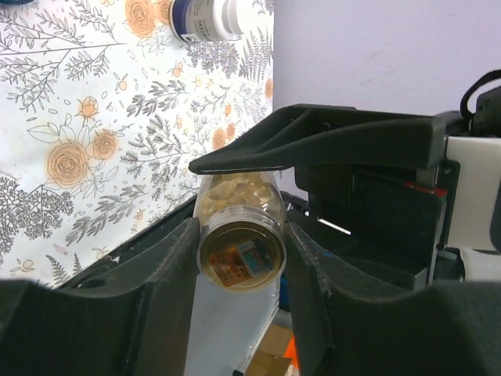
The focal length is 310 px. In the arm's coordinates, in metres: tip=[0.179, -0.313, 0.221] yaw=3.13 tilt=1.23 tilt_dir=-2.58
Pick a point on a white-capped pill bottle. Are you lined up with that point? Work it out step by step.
White-capped pill bottle: at (197, 19)
Going straight down, the gripper lands: left of the picture
Error right in the picture ≈ 0.207 m
Error up in the picture ≈ 0.130 m
Picture right, in the arm's axes = (cos(yaw), sin(yaw)) = (cos(3.13), sin(3.13)) = (-1.000, 0.012)
Picture up, in the arm's axes = (-sin(yaw), cos(yaw)) = (-0.012, -1.000)
Move = error right · picture right + error up · picture up = 0.207 · (-1.000, 0.012) + 0.130 · (-0.012, -1.000) = (-0.209, -0.128) m
Goal = tip + move = (0.179, -0.313) + (-0.209, -0.128) = (-0.030, -0.441) m
Distance to move = √((-0.209)² + (-0.128)²) = 0.245 m
Lined up (within 0.02 m)? 0.245 ≥ 0.02, so no
